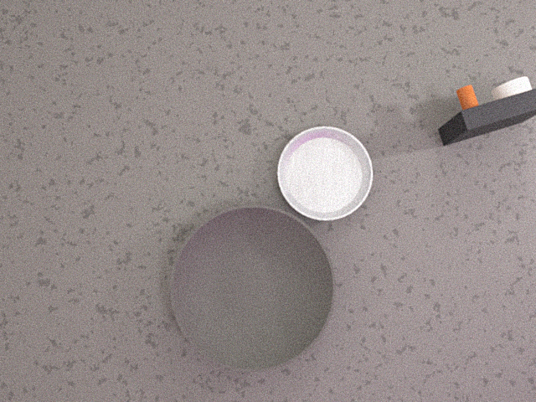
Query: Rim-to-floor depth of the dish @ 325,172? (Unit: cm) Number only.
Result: 1.2
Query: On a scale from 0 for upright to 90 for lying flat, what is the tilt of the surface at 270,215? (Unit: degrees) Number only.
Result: 36
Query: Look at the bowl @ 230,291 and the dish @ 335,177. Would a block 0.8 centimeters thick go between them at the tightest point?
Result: yes
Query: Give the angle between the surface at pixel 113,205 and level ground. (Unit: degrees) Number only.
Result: 0
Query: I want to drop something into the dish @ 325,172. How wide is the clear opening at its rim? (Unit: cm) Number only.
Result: 9.6
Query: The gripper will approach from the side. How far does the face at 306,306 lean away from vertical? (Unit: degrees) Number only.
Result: 56
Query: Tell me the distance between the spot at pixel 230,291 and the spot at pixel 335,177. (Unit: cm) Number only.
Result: 16.3
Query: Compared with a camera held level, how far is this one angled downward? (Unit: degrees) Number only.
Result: 83
